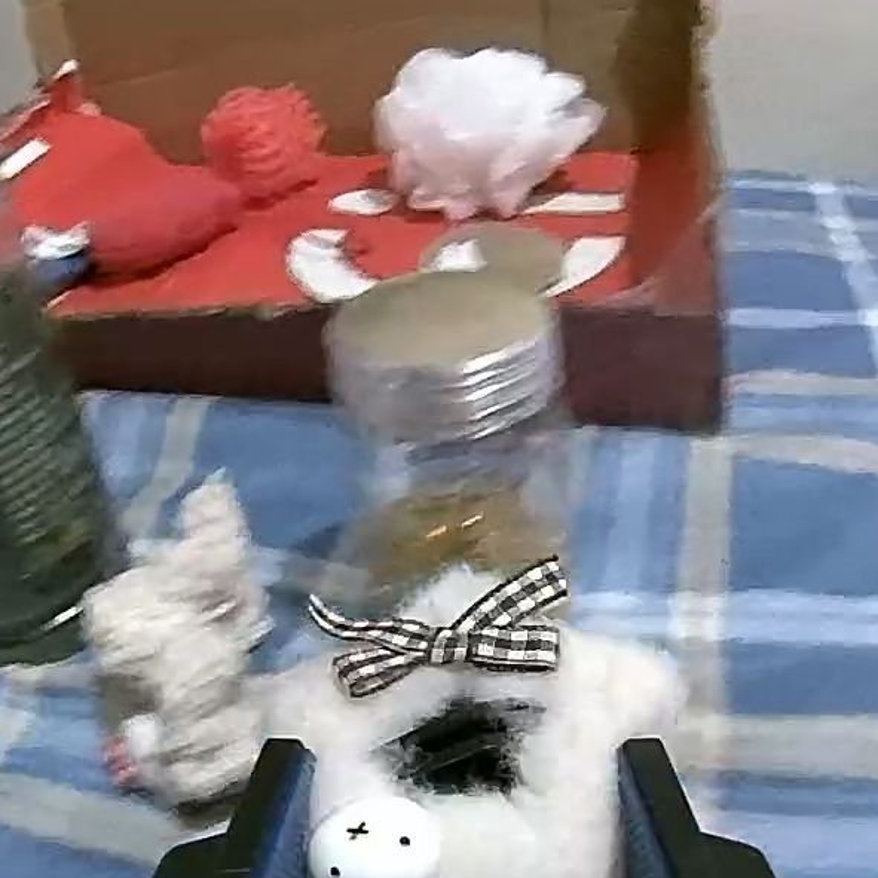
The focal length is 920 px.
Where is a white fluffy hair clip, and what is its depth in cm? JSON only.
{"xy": [525, 841], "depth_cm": 10.9}
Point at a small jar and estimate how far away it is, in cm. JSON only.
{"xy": [443, 364], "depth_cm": 14.9}
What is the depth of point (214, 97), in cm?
47.4
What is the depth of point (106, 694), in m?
0.19
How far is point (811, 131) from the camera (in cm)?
117.0
